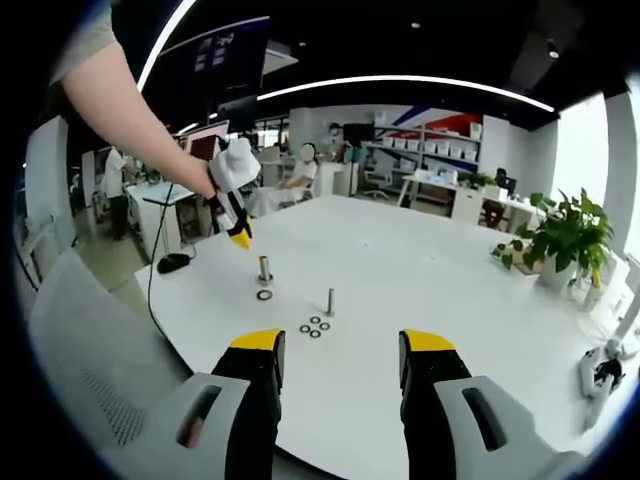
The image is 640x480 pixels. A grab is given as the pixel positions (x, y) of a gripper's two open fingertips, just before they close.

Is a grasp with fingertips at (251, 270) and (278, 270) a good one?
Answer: Yes

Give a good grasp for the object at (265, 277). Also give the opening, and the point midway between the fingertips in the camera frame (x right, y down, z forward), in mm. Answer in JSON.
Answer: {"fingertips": [[254, 269], [275, 269]], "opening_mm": 46, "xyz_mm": [-151, 66, 438]}

